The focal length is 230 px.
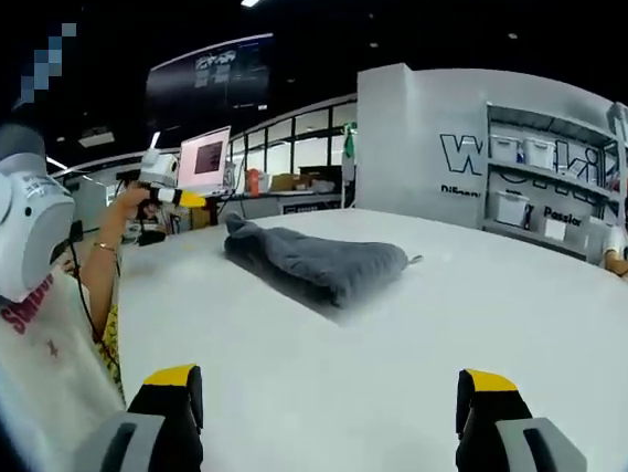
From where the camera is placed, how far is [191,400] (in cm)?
6.7

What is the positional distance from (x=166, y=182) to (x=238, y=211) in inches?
69.00

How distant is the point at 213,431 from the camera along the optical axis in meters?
0.106

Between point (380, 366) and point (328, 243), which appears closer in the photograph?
point (380, 366)

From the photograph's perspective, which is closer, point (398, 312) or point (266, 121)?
point (398, 312)

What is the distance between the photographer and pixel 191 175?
87.1 centimetres

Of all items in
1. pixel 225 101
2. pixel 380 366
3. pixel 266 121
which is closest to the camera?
pixel 380 366

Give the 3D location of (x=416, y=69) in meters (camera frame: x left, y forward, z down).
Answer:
(-1.221, 2.172, -2.166)

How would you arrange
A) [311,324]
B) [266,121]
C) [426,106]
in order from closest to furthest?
[311,324]
[426,106]
[266,121]

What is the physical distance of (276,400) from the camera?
5.57 inches

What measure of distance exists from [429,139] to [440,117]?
1.038 ft

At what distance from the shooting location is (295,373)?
172 mm

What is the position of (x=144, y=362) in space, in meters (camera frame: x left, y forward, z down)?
(0.175, 0.161, 0.118)

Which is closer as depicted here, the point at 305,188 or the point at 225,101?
the point at 225,101

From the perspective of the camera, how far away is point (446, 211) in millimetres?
2238

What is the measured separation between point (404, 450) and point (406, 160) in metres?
2.831

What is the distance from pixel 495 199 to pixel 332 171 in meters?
2.363

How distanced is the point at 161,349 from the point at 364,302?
0.840ft

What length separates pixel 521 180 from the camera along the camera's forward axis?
1.607m

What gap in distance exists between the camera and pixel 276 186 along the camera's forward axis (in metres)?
3.137

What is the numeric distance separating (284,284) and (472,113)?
2.740 meters

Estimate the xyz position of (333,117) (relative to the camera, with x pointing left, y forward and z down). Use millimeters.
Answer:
(-319, 3787, -2135)

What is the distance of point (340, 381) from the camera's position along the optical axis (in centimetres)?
16.1
